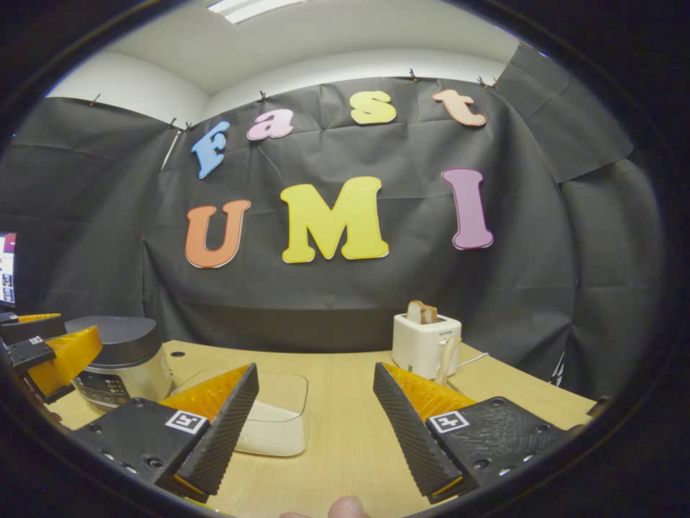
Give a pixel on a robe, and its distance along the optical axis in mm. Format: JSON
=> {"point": null, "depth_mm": null}
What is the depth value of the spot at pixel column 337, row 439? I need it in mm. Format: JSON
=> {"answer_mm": 274}
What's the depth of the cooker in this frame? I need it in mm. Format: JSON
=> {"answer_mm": 186}
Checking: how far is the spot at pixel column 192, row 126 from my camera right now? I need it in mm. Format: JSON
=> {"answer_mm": 1066}
